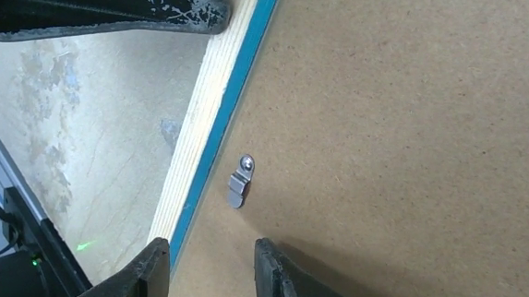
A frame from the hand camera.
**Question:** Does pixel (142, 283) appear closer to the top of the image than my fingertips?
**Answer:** No.

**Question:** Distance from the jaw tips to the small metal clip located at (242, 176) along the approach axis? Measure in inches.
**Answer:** 1.1 in ahead.

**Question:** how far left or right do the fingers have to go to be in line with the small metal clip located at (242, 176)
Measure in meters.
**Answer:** Probably 0.012 m to the right.

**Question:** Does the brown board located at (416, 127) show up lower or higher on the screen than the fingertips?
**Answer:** The brown board located at (416, 127) is higher in the photo.

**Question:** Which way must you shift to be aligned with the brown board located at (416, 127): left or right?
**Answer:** Right, that's it.

